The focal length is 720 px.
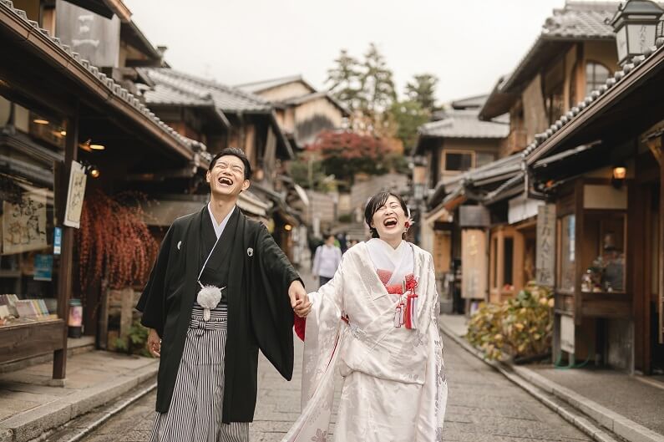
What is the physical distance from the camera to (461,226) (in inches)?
763

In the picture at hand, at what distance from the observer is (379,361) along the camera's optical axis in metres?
4.88

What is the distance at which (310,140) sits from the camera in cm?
4759

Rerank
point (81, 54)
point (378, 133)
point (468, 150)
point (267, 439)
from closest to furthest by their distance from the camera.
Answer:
point (267, 439) → point (81, 54) → point (468, 150) → point (378, 133)

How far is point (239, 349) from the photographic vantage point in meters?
4.45

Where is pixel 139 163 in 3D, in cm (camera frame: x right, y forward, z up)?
(-340, 1274, 102)

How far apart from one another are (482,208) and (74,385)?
44.4 ft

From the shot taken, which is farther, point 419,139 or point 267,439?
point 419,139

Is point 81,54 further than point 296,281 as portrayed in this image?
Yes

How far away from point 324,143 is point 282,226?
422 inches

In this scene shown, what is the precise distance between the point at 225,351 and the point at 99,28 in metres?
9.90

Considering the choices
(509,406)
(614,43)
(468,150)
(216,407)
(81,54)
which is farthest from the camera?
(468,150)

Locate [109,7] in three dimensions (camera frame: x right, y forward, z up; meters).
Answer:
(-3.11, 10.09, 2.98)

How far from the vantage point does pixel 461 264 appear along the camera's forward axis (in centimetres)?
2269

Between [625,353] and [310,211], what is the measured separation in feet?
119

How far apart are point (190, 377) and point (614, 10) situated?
15.5 meters

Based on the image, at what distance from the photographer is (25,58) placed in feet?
23.0

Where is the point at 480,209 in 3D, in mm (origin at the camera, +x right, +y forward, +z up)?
(4035, 19547, 317)

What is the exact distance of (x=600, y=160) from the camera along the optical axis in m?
11.2

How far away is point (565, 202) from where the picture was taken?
11.3 metres

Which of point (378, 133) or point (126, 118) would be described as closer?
point (126, 118)

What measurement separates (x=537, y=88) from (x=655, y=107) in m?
9.40

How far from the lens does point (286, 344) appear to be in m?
4.72
